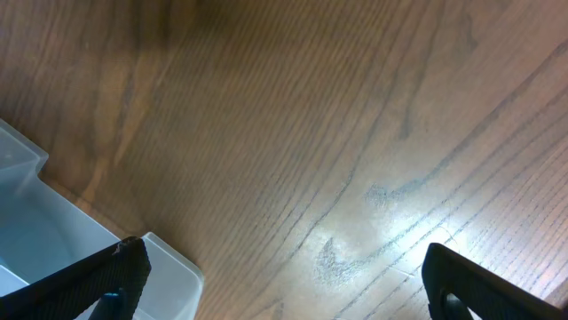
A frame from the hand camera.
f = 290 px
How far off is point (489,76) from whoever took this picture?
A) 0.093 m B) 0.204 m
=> B
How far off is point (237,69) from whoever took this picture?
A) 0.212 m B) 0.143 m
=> A
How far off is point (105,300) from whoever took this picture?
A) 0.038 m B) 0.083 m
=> B
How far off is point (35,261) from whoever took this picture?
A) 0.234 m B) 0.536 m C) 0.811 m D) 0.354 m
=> A
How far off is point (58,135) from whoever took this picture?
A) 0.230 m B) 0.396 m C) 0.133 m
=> A
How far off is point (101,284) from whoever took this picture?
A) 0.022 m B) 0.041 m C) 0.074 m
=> C
